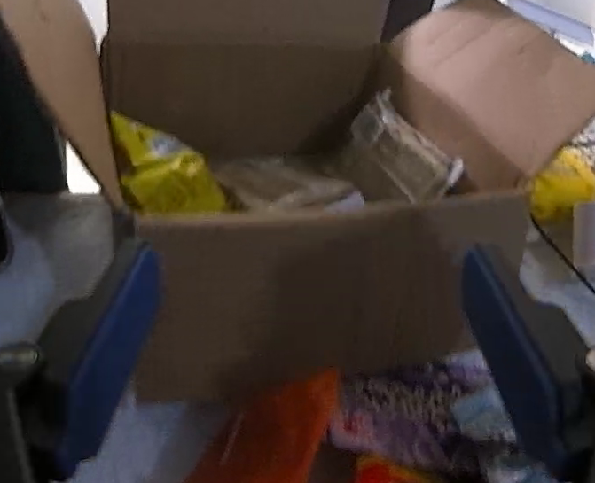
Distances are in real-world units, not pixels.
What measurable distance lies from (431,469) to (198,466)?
0.135 metres

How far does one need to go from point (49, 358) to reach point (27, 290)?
0.315 meters

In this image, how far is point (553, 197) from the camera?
0.491m

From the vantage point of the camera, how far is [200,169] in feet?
1.127

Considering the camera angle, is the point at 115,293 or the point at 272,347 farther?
the point at 272,347

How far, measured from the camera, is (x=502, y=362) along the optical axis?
0.097 metres

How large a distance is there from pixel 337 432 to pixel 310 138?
327 mm

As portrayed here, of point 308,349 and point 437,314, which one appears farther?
point 437,314

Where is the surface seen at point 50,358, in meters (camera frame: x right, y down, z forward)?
(-0.040, 0.021, 0.083)

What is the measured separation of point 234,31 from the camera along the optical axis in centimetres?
45.2

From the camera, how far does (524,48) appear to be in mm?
420

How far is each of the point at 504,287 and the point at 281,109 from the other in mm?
434

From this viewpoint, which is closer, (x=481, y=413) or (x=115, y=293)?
(x=115, y=293)

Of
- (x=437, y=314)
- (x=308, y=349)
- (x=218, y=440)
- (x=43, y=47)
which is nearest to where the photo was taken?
(x=43, y=47)

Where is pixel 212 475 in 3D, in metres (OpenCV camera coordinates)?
(-0.042, 0.120, 0.256)

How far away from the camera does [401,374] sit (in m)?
0.352

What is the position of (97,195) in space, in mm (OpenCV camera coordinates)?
(-174, -35, 453)

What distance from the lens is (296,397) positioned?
0.268 meters

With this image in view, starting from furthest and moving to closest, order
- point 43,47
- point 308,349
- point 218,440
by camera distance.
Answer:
point 308,349 > point 218,440 > point 43,47

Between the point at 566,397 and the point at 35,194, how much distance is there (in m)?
0.444

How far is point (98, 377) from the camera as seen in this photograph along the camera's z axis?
87 millimetres

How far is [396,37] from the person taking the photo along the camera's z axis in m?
0.502

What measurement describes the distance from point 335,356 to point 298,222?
9.4 centimetres
